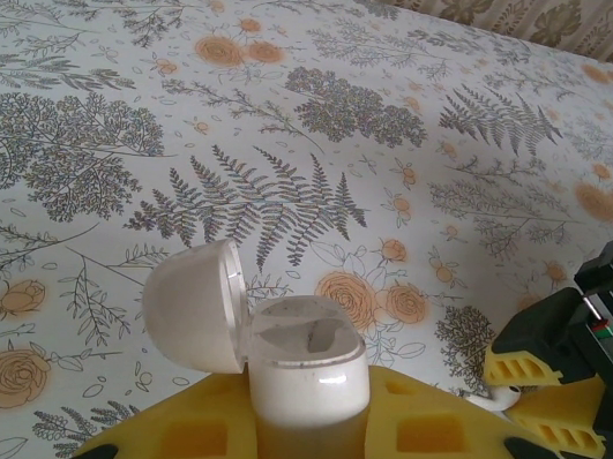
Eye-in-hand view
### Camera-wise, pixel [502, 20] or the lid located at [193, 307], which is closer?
the lid located at [193, 307]

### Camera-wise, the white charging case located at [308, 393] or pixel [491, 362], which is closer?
the white charging case located at [308, 393]

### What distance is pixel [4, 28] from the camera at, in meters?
roughly 0.319 meters

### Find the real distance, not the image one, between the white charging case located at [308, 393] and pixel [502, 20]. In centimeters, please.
roughly 63.2 centimeters

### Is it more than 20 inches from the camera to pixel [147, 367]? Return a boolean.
false

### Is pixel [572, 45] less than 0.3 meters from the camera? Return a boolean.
false

